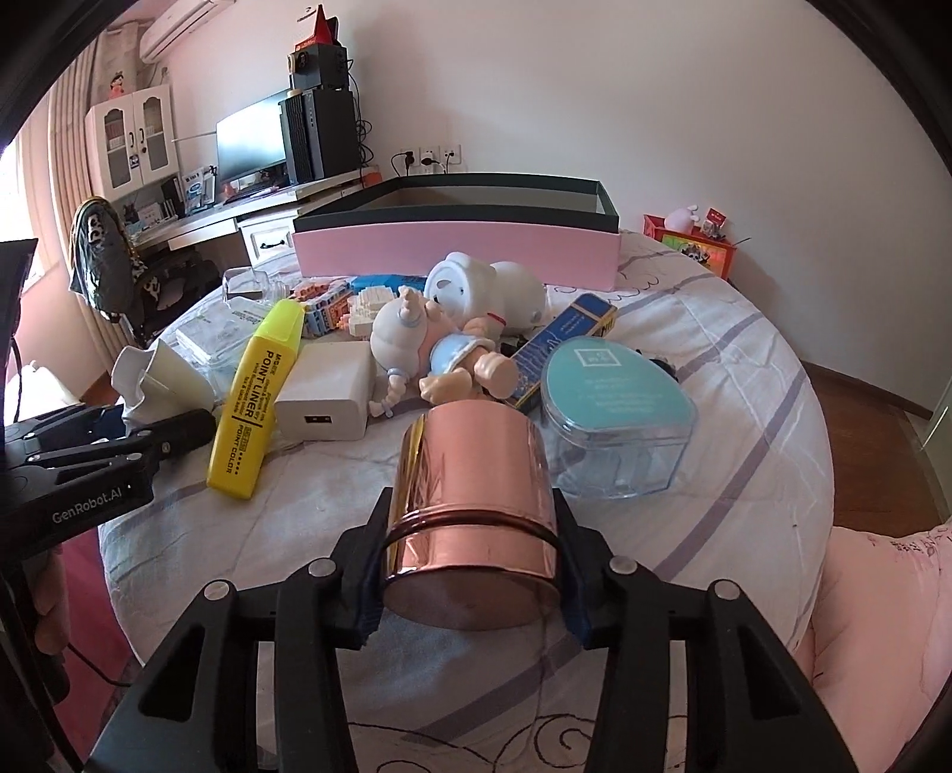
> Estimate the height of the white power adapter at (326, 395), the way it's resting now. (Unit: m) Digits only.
0.018
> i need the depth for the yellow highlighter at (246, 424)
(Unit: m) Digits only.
0.133
